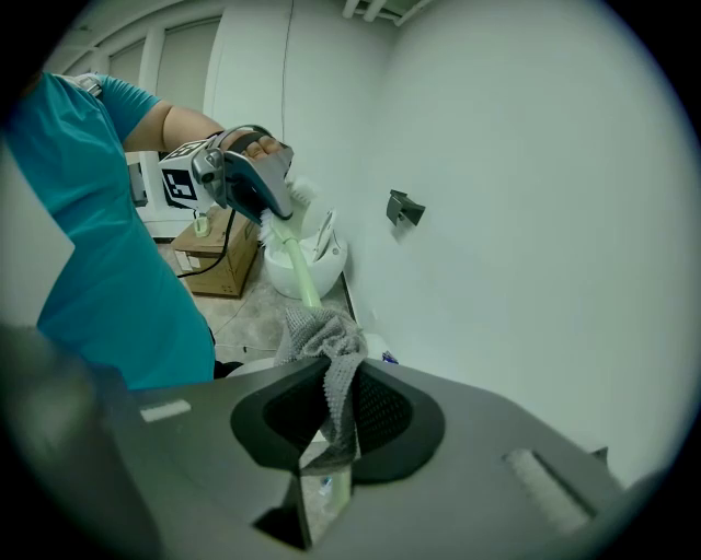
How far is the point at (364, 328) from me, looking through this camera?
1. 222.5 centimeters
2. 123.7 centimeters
2. 123.7 centimeters
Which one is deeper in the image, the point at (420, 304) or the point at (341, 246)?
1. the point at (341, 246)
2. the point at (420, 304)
1. the point at (341, 246)
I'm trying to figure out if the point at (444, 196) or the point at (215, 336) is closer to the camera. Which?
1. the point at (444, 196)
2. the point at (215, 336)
1. the point at (444, 196)
